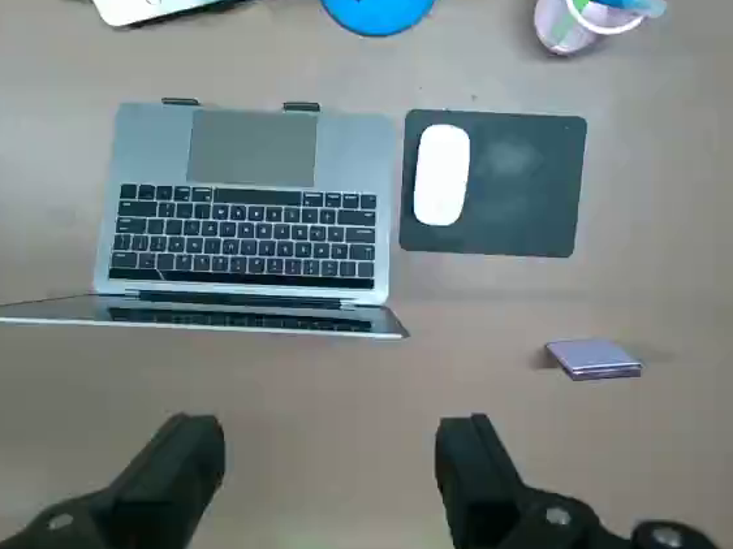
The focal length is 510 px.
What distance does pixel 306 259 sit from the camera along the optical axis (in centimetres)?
52.3

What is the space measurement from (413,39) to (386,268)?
0.864 feet

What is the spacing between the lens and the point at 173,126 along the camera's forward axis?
1.763 ft

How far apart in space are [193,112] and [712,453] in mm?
760

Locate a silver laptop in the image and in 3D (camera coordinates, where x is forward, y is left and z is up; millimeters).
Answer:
(250,212), at (529, 122, 65)

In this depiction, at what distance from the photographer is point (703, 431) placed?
642 mm

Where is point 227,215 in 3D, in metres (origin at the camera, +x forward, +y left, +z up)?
(0.528, 0.147, 0.062)

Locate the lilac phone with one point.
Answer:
[594, 362]

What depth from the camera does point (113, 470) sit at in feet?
2.158

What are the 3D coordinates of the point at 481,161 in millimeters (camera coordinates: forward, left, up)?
(584, -133, 131)

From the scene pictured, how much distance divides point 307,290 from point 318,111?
204 millimetres

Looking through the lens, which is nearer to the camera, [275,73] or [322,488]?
[275,73]

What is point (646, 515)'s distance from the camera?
2.182ft

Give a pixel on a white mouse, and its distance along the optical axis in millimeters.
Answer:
(440, 173), 562 millimeters

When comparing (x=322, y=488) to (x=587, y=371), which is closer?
(x=587, y=371)

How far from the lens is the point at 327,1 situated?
1.786 feet

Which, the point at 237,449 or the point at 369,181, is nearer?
the point at 369,181

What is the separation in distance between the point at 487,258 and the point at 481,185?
8.7cm

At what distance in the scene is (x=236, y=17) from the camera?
557 mm

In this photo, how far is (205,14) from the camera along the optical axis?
1.826ft
